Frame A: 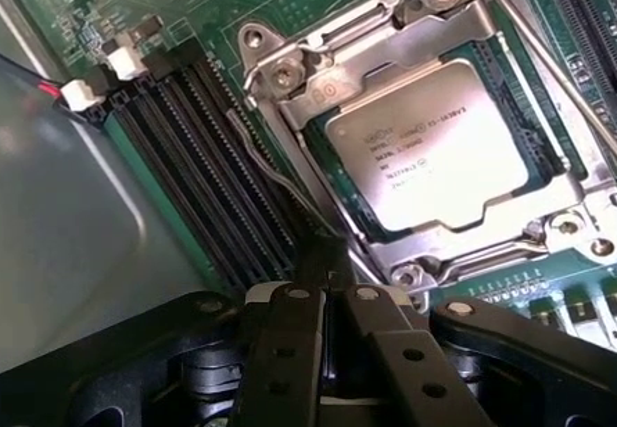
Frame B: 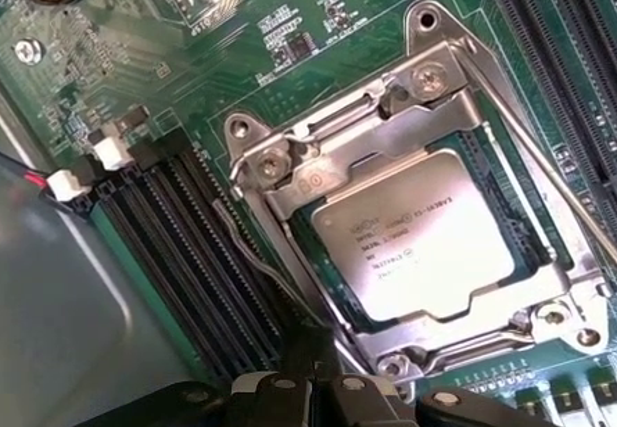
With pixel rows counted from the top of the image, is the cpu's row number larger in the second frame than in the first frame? Yes
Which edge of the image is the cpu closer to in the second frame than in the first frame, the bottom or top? Bottom
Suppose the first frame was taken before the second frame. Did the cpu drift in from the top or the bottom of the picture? The top
